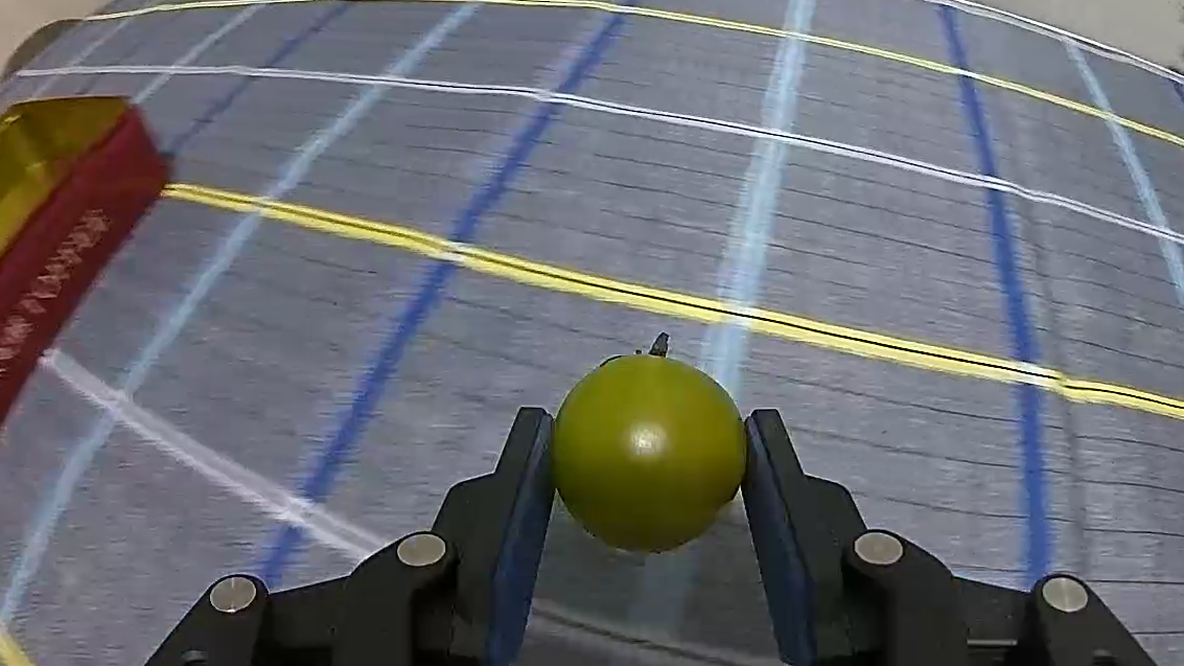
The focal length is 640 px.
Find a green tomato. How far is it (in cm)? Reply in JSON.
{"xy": [648, 454], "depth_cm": 9.9}
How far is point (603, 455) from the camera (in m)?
0.10
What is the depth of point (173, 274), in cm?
22.2
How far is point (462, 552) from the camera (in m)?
0.08
